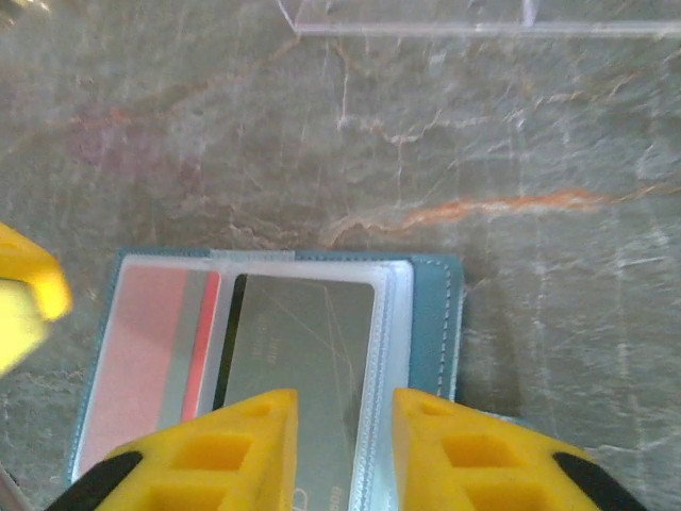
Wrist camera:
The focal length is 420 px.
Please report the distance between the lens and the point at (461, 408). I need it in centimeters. 7.9 centimeters
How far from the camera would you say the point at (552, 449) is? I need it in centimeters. 6.4 centimeters
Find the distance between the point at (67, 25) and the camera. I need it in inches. 11.3 inches
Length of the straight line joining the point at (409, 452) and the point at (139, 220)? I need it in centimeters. 17.5 centimeters
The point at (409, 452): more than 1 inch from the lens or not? Yes
